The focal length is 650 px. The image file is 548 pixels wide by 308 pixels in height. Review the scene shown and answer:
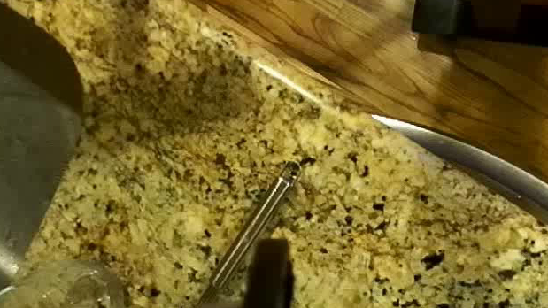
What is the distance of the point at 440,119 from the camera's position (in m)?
1.471

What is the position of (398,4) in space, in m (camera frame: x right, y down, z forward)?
(0.289, -0.342, 1.507)

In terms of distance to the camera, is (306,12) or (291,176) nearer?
(291,176)

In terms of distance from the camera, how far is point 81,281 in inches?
25.77

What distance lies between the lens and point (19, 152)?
39.15 inches

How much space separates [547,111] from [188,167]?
40.55 inches

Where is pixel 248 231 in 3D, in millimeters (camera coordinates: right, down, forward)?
(-23, 71, 594)

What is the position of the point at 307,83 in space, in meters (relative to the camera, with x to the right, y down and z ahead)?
(0.031, -0.062, 0.585)

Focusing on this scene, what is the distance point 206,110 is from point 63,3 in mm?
180

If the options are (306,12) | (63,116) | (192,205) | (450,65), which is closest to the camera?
(192,205)

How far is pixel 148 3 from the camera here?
636 millimetres

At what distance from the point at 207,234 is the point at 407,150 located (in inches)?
8.05

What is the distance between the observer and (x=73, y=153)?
2.182 feet

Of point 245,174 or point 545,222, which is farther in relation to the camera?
point 245,174

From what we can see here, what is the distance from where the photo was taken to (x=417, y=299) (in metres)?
0.554

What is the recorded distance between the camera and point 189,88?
24.54 inches

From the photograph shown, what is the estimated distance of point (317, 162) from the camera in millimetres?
583

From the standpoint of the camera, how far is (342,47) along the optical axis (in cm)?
155.1

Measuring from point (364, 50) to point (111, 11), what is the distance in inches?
37.87

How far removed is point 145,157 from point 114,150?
0.033m

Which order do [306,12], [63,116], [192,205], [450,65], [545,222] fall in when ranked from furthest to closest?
[306,12] > [450,65] > [63,116] > [192,205] > [545,222]

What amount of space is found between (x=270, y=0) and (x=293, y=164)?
1.090m

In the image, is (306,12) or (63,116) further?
(306,12)
